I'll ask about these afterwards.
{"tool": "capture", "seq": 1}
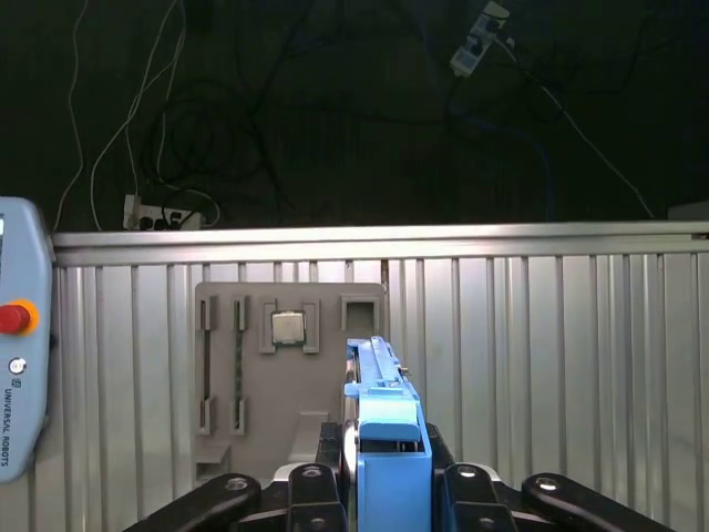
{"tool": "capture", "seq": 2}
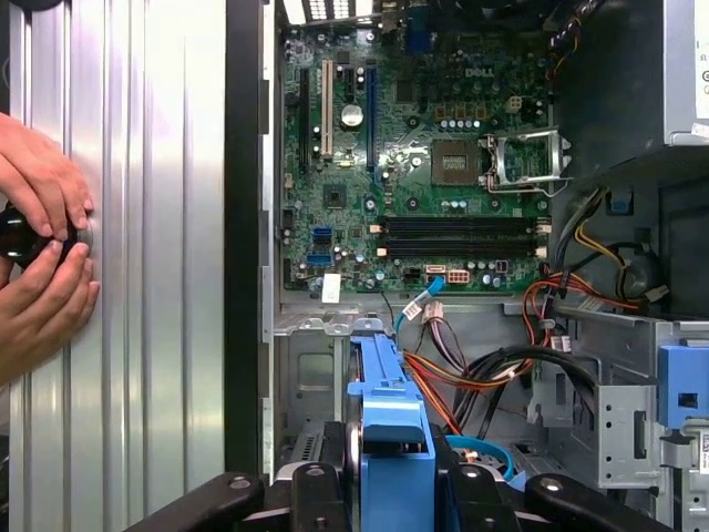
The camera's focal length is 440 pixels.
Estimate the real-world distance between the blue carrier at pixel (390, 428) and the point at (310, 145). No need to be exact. 33 cm
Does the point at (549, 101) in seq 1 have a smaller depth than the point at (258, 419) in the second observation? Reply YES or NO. NO
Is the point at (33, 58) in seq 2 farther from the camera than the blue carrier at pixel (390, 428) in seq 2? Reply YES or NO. YES
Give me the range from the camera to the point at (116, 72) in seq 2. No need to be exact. 42 cm
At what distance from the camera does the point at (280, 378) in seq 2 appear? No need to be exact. 42 cm
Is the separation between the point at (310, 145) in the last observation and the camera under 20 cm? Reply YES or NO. NO
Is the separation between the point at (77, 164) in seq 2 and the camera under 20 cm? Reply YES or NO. NO
